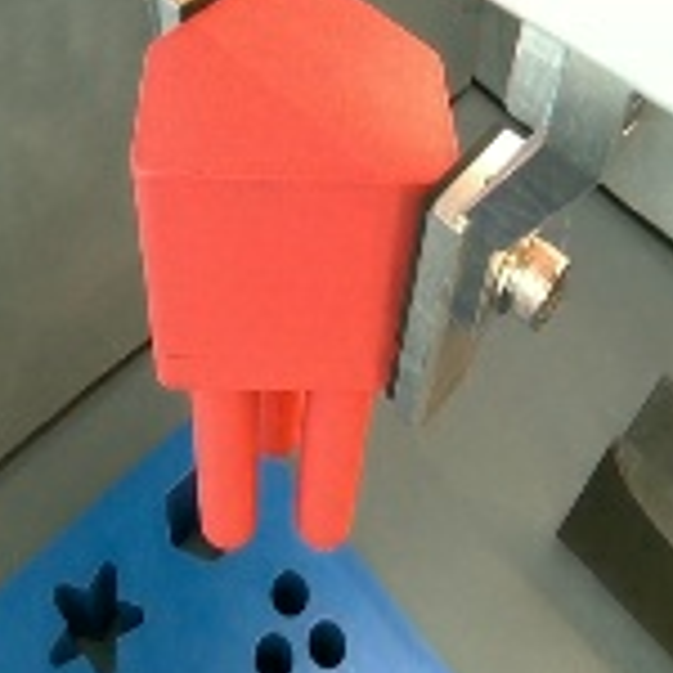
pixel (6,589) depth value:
32.1 centimetres.
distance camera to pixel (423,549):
41.9 centimetres.
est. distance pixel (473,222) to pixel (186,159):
4.6 centimetres.
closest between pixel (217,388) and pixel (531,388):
Pixel (217,388).
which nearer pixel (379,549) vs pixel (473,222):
Pixel (473,222).
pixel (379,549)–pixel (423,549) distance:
2.7 centimetres.
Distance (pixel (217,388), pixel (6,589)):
24.0 centimetres.
